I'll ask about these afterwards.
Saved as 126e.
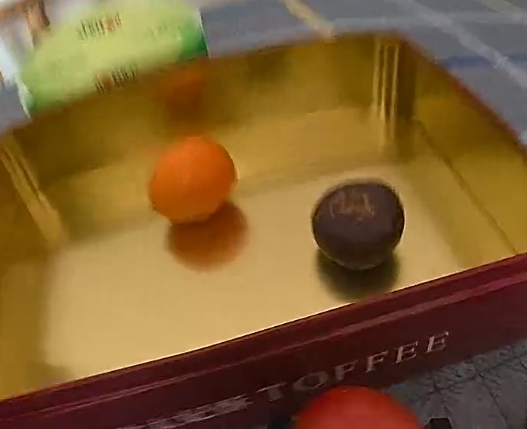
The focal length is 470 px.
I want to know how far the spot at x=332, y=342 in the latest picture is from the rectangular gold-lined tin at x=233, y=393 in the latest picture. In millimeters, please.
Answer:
About 33 millimeters.
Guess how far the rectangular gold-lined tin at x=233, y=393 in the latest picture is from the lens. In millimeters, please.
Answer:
About 126 millimeters.
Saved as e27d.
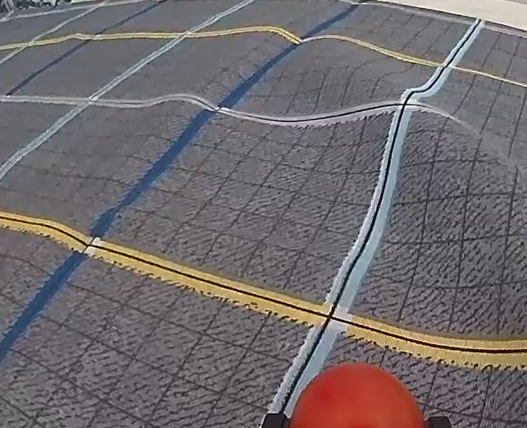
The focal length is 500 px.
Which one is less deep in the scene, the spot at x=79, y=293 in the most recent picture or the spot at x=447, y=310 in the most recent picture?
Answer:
The spot at x=447, y=310 in the most recent picture.
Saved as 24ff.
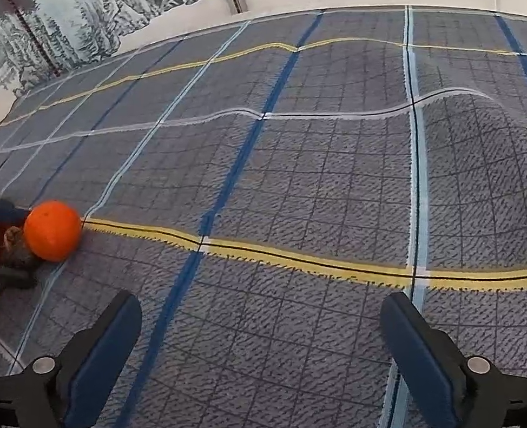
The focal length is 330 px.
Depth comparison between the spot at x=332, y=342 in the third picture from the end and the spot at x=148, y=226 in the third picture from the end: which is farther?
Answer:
The spot at x=148, y=226 in the third picture from the end.
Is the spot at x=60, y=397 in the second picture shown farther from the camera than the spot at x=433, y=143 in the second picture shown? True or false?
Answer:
False.
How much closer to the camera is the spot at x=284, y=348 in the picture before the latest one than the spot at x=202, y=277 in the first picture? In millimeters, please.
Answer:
53 millimeters.
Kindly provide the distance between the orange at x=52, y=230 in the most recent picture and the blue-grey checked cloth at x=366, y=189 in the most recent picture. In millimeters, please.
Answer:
About 186 millimeters.
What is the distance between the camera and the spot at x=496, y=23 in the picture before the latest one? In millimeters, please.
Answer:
About 364 millimeters.
